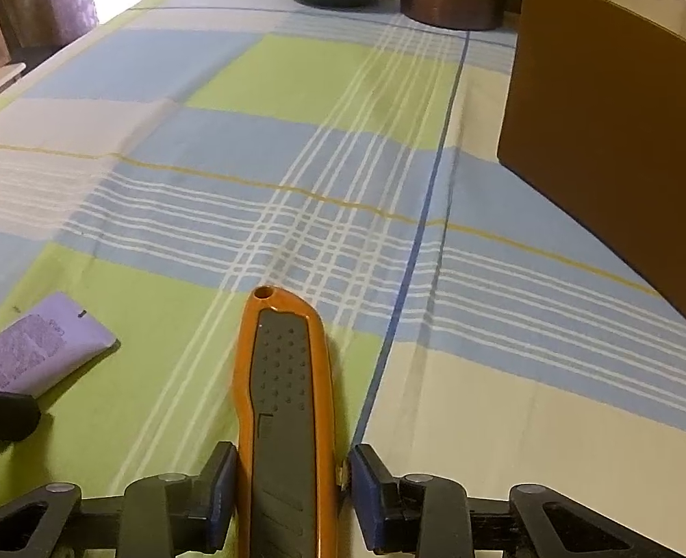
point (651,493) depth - 155 mm.
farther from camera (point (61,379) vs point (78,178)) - Point (78,178).
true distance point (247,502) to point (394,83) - 318 mm.
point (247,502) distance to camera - 123 mm.
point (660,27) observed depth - 164 mm.
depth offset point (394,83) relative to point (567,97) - 133 mm.
